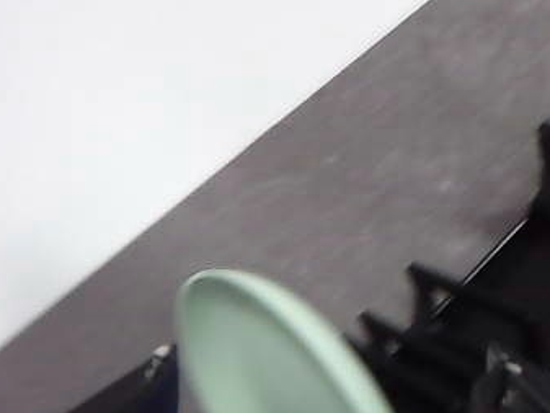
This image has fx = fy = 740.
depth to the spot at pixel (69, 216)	780 mm
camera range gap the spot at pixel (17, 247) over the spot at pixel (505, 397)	642 mm
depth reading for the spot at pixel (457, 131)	731 mm
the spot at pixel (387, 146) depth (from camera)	756 mm
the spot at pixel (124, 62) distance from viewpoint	765 mm
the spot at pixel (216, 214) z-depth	785 mm
